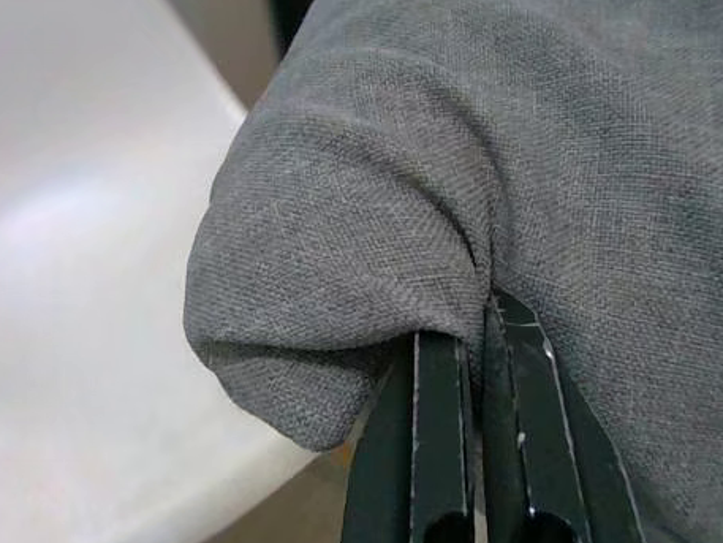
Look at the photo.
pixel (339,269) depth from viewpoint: 94 mm
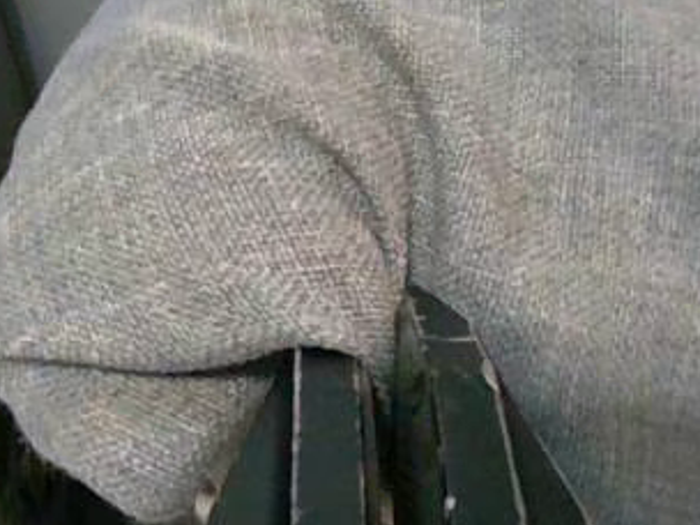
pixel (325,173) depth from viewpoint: 100 mm
